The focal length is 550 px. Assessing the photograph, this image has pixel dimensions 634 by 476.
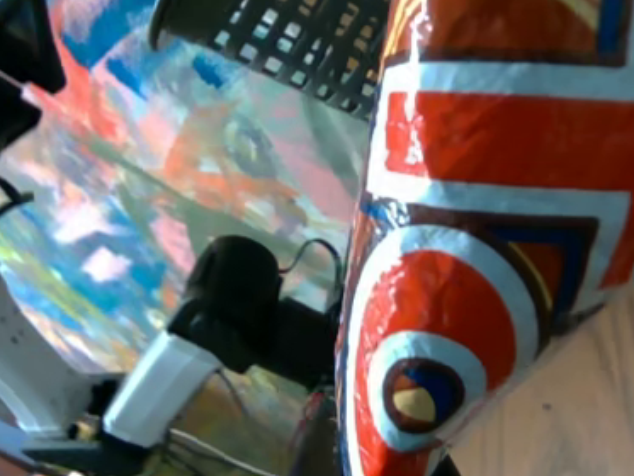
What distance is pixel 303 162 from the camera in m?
1.040

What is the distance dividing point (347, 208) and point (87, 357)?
1.014 meters

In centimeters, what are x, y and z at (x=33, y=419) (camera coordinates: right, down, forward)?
(-27.0, 17.3, 54.6)

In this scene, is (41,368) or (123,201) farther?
(123,201)

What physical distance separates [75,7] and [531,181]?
104.7cm

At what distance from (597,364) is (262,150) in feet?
2.821

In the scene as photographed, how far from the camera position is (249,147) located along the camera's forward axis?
3.434 feet

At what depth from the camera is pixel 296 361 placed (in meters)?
0.451

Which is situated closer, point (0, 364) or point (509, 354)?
point (509, 354)

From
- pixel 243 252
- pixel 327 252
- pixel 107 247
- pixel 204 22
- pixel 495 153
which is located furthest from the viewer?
pixel 107 247

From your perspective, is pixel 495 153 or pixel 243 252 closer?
pixel 495 153

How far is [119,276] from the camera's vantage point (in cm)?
137.9

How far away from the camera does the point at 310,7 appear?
14.83 inches

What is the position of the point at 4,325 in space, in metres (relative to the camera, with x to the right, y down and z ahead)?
(-0.280, 0.079, 0.516)

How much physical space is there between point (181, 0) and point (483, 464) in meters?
0.347

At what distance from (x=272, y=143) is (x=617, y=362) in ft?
2.803

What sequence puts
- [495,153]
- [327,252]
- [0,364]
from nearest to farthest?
[495,153]
[0,364]
[327,252]

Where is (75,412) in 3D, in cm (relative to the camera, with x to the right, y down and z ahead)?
(-23.7, 17.2, 56.1)

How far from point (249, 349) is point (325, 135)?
63.4 cm

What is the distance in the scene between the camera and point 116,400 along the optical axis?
20.50 inches

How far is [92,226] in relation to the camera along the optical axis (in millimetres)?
1287

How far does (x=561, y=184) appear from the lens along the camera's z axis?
0.050 meters

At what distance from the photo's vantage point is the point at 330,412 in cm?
8.2
